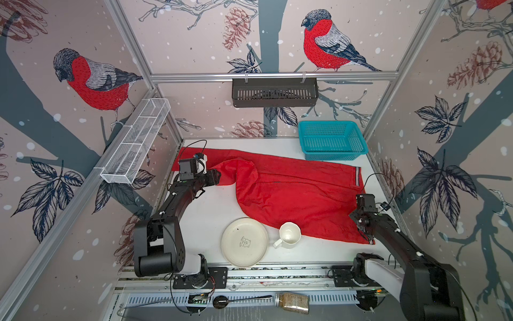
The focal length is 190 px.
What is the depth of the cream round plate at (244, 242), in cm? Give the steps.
Edge pixels: (223, 231), (266, 253)
True size ≈ 20.7 cm
Size in pixels = sqrt((266 - 223)^2 + (253 - 231)^2) = 48 px
Depth = focal length * true size / size in pixels = 190 * 20.7 / 48 = 81.9 cm
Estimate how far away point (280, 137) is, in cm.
129.7
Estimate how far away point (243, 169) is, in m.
1.00
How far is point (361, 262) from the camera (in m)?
0.66
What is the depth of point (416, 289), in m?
0.90
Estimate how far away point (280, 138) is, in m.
1.29
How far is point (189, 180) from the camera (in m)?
0.67
